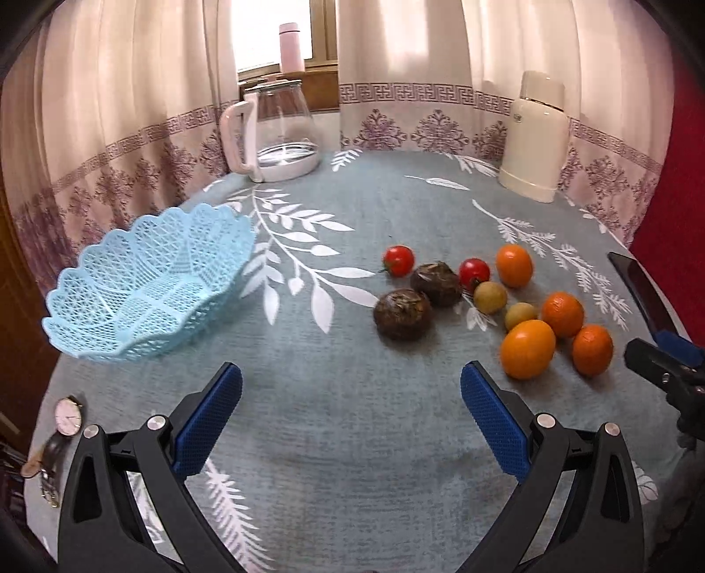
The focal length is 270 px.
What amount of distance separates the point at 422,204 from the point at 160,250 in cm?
33.4

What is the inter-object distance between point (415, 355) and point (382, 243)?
14.0 centimetres

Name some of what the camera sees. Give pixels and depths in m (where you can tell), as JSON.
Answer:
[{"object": "cream thermos", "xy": [536, 137], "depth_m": 0.328}, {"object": "empty light-blue lattice basket", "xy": [150, 282], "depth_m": 0.235}, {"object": "glass kettle", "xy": [273, 132]}, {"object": "wristwatch", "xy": [66, 419]}]

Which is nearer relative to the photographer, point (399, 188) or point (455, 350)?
point (455, 350)

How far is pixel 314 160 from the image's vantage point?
48.1cm

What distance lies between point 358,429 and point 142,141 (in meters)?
0.842

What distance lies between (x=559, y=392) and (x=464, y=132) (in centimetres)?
62.2

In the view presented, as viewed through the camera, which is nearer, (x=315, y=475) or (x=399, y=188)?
(x=315, y=475)

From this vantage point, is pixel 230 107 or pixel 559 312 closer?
pixel 559 312

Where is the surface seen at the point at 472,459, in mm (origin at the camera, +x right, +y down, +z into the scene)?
(67, 93, 115)

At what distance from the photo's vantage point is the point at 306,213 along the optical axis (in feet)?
1.097

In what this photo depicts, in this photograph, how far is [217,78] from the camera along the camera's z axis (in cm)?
47.3

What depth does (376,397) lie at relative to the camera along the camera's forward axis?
0.151m

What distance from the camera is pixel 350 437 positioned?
132 mm

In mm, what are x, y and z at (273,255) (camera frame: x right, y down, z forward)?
(-78, -34, 269)

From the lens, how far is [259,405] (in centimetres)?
14.7

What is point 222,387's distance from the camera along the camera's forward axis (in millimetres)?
91

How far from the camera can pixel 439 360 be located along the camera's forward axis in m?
0.170
